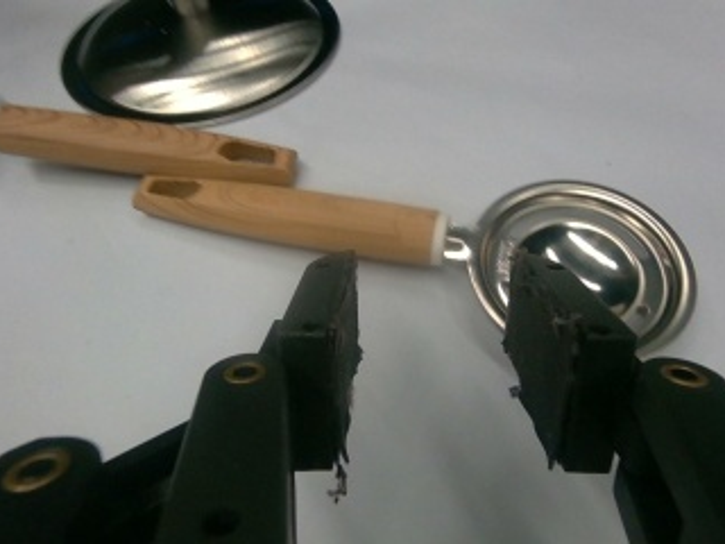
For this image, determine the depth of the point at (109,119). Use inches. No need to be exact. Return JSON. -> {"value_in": 8}
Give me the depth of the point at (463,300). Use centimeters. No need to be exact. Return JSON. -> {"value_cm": 17}
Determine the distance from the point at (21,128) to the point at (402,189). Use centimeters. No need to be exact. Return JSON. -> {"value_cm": 15}
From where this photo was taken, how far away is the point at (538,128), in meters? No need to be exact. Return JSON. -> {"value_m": 0.22}
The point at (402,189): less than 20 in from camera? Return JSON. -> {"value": true}
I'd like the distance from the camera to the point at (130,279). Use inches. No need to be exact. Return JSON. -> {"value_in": 7}
